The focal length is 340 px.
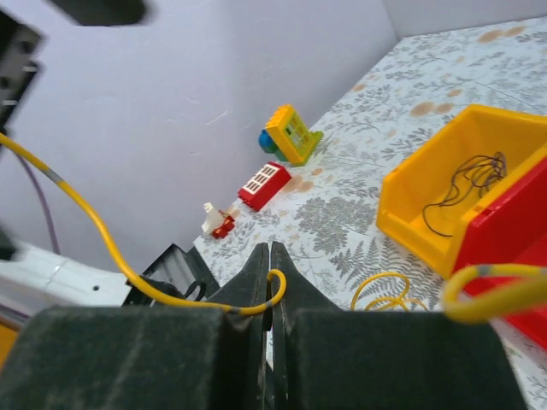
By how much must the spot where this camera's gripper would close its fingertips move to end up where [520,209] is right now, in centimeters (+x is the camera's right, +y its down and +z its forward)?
(22.4, -1.8, 15.1)

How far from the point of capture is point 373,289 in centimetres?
39.6

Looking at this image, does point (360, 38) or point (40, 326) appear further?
point (360, 38)

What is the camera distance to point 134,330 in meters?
0.033

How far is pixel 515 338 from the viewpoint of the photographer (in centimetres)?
28.4

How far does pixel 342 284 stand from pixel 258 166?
0.446 metres

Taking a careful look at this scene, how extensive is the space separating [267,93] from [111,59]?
0.320 meters

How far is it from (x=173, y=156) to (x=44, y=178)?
238 millimetres

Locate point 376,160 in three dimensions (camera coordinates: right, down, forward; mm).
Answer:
(170, -81, 557)

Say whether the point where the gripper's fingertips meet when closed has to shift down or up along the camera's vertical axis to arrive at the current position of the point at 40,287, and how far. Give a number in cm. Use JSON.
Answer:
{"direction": "down", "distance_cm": 7.3}

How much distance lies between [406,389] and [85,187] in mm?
732

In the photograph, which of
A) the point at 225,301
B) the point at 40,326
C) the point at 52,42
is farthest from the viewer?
the point at 52,42

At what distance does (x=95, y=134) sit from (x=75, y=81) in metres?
0.096

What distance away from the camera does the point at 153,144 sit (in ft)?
2.257

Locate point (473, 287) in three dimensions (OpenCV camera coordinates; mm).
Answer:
(180, 71, 301)

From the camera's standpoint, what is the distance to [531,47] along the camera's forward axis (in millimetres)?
523

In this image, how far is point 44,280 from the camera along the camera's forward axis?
39.1cm

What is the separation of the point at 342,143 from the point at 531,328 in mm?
458

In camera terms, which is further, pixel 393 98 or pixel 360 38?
pixel 360 38

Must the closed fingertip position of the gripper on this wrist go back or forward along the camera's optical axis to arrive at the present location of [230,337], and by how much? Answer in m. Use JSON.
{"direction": "back", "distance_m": 0.106}

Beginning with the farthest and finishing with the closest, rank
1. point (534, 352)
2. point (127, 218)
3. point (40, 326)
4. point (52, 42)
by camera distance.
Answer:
point (127, 218)
point (52, 42)
point (534, 352)
point (40, 326)

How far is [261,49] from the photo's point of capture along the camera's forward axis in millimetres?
718

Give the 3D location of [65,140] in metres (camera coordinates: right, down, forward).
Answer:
(-0.385, -0.126, 0.615)

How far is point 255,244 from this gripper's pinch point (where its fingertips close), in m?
0.445

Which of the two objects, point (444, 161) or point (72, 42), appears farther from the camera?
point (72, 42)

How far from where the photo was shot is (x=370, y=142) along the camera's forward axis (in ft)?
1.970

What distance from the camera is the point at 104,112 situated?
24.83 inches
